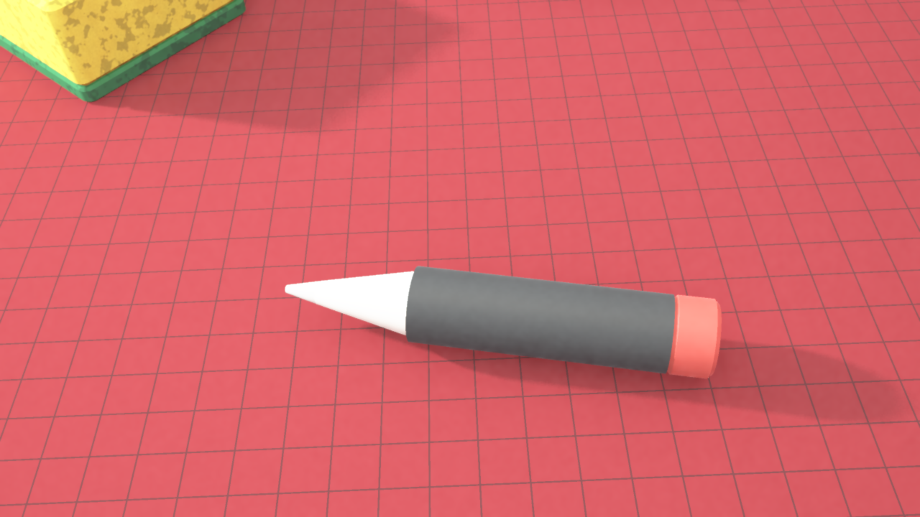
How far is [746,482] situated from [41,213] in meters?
0.202

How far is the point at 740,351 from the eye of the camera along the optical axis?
0.214 metres

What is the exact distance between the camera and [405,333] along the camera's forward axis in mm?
211

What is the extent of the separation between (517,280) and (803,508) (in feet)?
0.259

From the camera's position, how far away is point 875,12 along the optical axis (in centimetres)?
30.5

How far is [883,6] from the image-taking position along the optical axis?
30.8 cm

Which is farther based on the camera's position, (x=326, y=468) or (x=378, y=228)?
(x=378, y=228)

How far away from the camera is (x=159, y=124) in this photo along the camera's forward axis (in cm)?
27.8

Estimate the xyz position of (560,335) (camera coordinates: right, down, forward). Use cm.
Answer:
(2.3, 1.8, 20.1)

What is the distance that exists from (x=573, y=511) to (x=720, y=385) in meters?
0.048

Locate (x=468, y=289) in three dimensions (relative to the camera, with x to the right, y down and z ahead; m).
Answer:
(0.002, 0.007, 0.205)

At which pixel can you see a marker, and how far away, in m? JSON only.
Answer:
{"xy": [534, 318], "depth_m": 0.201}

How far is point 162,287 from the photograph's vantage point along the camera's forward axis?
0.233 metres

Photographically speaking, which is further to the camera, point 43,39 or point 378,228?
point 43,39

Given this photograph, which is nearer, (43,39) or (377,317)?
(377,317)

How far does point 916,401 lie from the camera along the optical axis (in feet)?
0.665

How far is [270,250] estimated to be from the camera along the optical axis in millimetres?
241
